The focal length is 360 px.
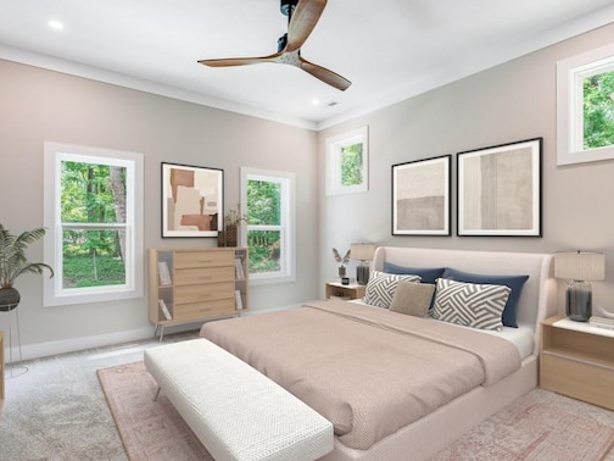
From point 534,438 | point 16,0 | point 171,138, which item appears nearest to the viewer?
point 534,438

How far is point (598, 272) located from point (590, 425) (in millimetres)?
1053

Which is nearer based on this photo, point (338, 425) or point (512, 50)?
point (338, 425)

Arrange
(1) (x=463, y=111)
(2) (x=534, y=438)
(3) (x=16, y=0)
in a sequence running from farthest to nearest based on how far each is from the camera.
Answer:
1. (1) (x=463, y=111)
2. (3) (x=16, y=0)
3. (2) (x=534, y=438)

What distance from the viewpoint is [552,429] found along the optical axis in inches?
86.0

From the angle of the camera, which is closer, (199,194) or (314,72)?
(314,72)

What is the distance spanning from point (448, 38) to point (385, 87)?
119cm

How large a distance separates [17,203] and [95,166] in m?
0.83

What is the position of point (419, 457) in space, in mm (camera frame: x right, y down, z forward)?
(601, 1204, 1873)

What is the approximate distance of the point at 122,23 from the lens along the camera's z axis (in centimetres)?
318

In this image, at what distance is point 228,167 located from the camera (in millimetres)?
5034

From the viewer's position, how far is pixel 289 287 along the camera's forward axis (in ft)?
18.3

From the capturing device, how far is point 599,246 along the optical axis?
2.81m

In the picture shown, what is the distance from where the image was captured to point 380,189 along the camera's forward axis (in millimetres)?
4817

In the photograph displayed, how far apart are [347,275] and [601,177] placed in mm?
3272

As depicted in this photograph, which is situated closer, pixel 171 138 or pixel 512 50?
pixel 512 50

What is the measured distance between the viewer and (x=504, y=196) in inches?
136

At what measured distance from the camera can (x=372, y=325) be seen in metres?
3.01

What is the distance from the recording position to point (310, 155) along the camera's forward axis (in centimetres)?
583

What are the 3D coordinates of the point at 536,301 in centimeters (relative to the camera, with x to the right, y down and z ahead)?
(200, 62, 304)

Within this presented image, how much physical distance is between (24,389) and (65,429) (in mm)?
935

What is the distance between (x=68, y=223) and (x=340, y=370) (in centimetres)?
352

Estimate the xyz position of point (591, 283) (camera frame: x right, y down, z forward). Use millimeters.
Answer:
(2365, 440, 2877)
